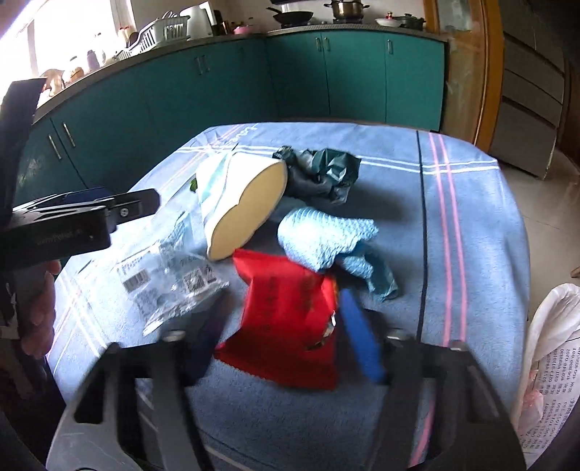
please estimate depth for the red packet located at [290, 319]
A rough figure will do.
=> 10 centimeters
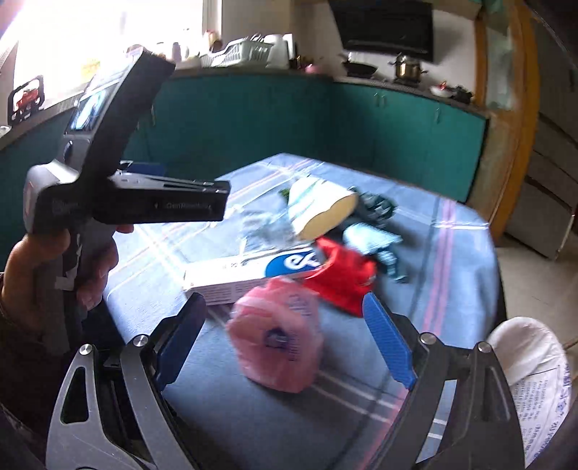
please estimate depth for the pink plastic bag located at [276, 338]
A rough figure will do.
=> 12 centimeters
